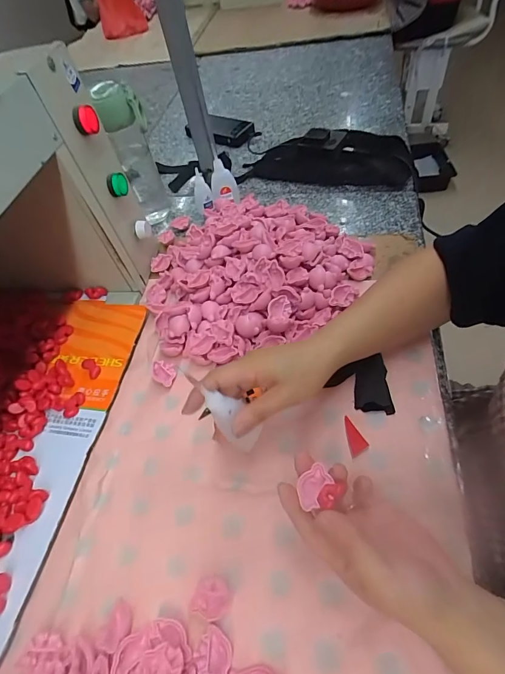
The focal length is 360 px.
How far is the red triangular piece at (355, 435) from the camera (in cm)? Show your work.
Endpoints: (346, 415), (357, 456)
True size ~ 4.4 cm
Size in the image = sqrt((357 - 346)**2 + (456 - 415)**2) = 42 px
Distance from the camera = focal length * true size / size in the image = 360 * 4.4 / 42 = 37.7 cm
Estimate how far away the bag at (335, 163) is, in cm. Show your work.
Endpoints: (248, 166), (412, 174)
True size ~ 31.4 cm
Size in the image = sqrt((412 - 248)**2 + (174 - 166)**2) = 164 px
Distance from the camera = focal length * true size / size in the image = 360 * 31.4 / 164 = 68.9 cm
